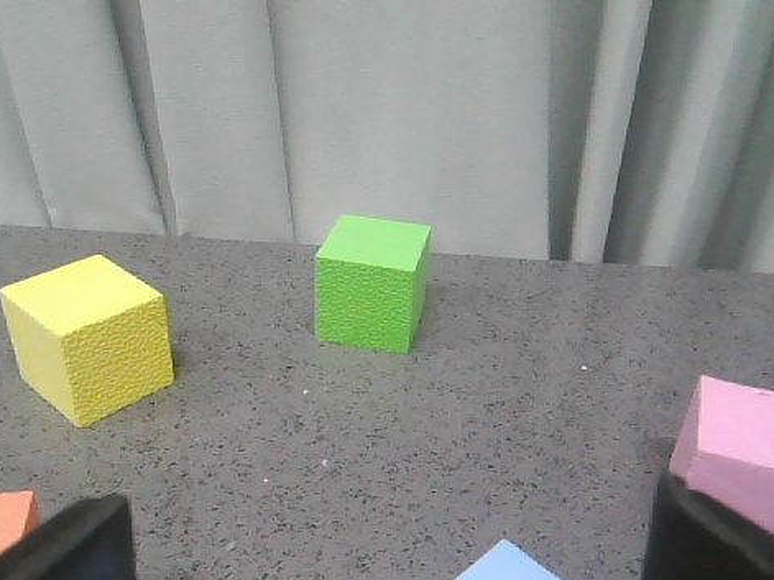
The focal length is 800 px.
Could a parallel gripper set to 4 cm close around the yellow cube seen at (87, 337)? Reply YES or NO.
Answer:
NO
